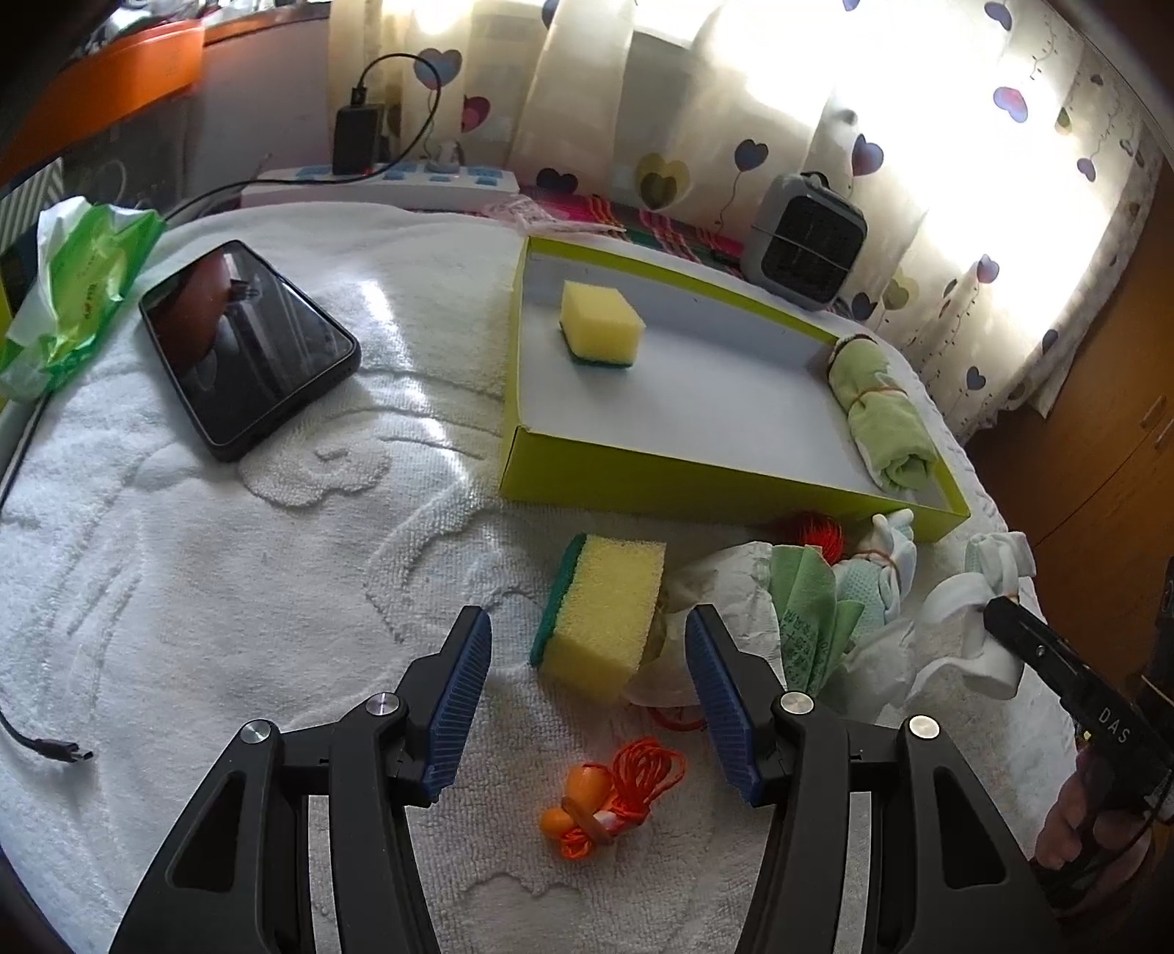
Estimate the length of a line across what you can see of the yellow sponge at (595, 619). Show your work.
Real span ≈ 4.5 cm
Edge pixels: (577, 692), (616, 540)
Apparent span = √((616 − 577)² + (692 − 540)²) = 157 px
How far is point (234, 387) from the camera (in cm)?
13.5
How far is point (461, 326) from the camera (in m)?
0.202
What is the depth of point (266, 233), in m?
0.209
